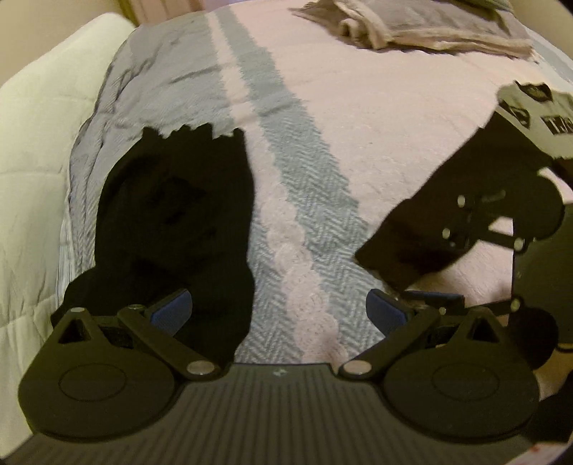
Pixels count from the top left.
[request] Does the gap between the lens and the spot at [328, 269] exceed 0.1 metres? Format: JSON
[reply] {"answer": true}
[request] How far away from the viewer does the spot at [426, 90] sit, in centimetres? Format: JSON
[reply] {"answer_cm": 35.2}
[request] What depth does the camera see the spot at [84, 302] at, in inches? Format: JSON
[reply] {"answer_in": 8.5}
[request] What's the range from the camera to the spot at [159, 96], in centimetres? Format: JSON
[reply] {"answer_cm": 39.4}
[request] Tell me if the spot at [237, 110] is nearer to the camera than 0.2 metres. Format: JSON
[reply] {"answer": false}
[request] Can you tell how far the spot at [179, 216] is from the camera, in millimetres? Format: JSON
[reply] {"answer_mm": 260}
